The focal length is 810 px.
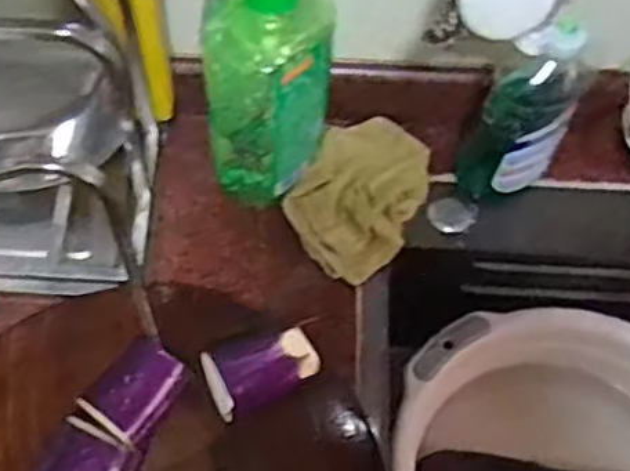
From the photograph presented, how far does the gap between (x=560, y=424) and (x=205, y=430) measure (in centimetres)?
40.2

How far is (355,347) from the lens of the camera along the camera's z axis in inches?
25.78

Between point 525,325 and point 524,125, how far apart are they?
193mm

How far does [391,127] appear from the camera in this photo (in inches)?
28.88

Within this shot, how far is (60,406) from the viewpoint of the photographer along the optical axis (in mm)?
569

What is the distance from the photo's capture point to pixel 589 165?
0.743m

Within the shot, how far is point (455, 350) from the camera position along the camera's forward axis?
742 millimetres

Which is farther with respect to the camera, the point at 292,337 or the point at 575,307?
the point at 575,307

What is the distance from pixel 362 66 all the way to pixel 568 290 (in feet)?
0.862

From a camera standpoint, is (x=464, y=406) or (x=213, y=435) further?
(x=464, y=406)

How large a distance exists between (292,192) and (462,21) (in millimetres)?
210

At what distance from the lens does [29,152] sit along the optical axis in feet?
1.974

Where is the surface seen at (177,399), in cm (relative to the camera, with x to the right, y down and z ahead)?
(-9.9, 11.8, 57.0)

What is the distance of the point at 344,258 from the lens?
67.5 cm

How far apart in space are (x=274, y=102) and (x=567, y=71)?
0.214 metres

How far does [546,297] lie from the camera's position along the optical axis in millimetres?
735

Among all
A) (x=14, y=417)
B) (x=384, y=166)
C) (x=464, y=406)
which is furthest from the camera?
(x=464, y=406)

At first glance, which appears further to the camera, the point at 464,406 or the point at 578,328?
the point at 464,406

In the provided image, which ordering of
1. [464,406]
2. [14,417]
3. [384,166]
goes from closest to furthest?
[14,417], [384,166], [464,406]

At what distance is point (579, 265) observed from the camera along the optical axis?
2.390 feet

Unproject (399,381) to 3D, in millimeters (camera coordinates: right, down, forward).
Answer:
(73, 128, 715)

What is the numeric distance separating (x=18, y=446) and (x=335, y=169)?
13.63 inches

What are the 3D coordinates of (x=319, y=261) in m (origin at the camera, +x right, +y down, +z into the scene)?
(0.003, 0.022, 0.674)
